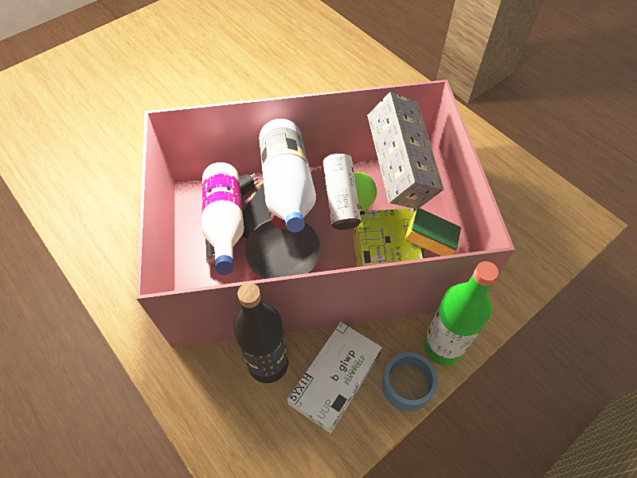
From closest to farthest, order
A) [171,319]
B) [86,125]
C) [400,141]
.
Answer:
[171,319], [400,141], [86,125]

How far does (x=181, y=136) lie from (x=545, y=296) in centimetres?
80.2

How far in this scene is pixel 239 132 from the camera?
42.08 inches

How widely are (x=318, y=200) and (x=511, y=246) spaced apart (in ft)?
1.494

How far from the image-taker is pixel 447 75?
220.2 centimetres

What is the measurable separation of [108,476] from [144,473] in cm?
10.0

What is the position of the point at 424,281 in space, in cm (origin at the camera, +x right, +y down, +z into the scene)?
(18.2, 7.3, 88.1)

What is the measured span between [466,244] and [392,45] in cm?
165.3

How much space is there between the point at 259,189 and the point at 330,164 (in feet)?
0.871

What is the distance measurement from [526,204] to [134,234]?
2.822 feet

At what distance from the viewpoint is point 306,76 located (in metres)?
1.361

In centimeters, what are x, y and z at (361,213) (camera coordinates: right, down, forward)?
(8.5, -5.1, 100.8)

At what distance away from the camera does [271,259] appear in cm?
106.3

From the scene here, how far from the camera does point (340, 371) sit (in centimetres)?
91.0

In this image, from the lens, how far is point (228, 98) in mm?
1319

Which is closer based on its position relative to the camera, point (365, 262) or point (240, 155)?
point (365, 262)

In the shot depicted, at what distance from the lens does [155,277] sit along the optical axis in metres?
0.895

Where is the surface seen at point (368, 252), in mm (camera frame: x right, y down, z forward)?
(93, 25, 962)

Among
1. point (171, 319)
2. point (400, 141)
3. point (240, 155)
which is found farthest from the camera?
point (240, 155)

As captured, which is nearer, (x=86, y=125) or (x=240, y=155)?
(x=240, y=155)

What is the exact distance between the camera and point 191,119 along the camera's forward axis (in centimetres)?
101.8

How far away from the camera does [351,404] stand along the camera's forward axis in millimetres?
916

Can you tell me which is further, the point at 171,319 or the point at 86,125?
the point at 86,125
